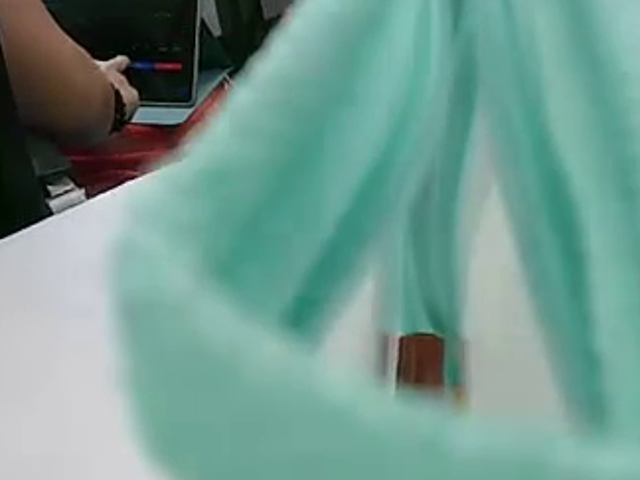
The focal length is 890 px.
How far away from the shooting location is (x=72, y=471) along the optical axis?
1.034 ft

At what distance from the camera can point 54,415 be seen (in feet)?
1.116

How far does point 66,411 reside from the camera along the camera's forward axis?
1.119ft

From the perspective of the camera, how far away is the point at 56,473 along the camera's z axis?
0.317 meters

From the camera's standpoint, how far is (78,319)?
1.271 ft
